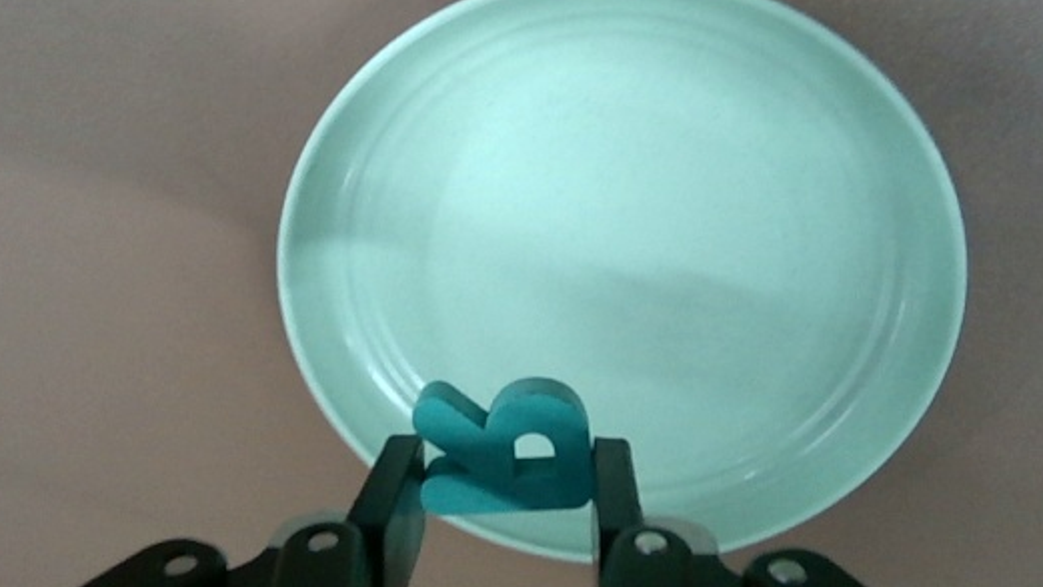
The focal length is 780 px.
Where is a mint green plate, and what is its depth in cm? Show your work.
Position in the image: (635, 187)
Edge pixels: (299, 160), (960, 324)
Size in the image = √((960 − 299)² + (324 − 160)²) = 681 px
True size ≈ 19.1 cm
Depth = focal length × true size / size in the image = 780 × 19.1 / 681 = 21.9 cm
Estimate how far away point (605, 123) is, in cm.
22.8
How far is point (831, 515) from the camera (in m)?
0.287
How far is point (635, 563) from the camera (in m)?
0.114
